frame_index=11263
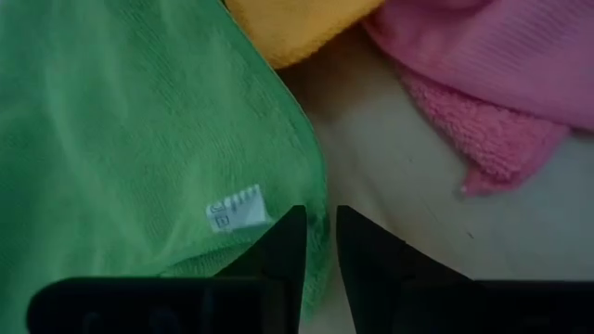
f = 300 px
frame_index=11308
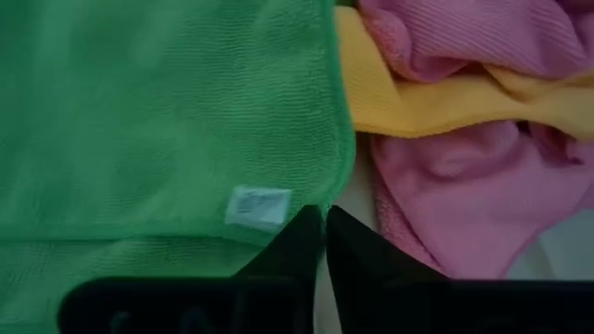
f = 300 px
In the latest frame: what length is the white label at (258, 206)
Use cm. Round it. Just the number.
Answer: 2
